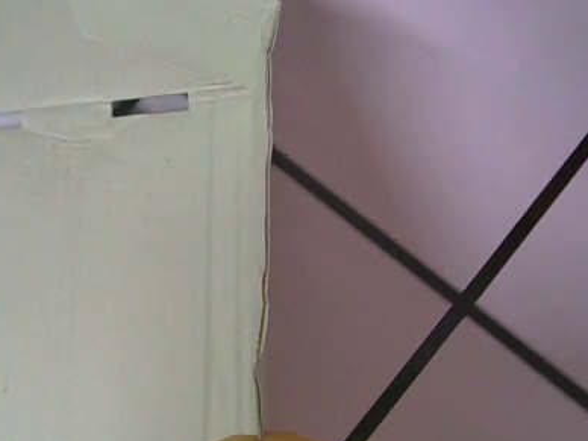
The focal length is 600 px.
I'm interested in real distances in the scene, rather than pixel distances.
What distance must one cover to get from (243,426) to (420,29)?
11.2cm

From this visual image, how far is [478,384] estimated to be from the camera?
0.14m

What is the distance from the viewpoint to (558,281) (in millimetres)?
150

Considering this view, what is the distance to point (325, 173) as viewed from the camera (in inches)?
6.13

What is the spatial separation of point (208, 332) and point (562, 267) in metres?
0.09

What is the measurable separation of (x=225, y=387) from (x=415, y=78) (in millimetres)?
93

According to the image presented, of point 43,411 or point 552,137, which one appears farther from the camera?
point 552,137

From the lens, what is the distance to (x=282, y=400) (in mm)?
142

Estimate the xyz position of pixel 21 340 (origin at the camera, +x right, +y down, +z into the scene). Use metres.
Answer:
(-0.066, 0.029, 0.140)

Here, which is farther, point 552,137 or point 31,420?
point 552,137

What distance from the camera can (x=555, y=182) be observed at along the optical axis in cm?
15.6

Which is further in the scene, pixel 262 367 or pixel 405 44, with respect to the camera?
pixel 405 44

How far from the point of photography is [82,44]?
6.23 inches

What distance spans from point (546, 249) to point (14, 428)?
136 mm

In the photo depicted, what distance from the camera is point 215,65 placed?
156 millimetres

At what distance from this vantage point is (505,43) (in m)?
0.17

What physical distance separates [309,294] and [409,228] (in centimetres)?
3.0

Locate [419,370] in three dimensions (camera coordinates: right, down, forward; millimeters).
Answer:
(30, 36, 144)

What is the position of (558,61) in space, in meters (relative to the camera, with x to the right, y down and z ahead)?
(0.069, -0.042, 0.164)

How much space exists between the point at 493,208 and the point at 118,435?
0.11 metres

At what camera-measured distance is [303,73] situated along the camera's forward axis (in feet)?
0.53
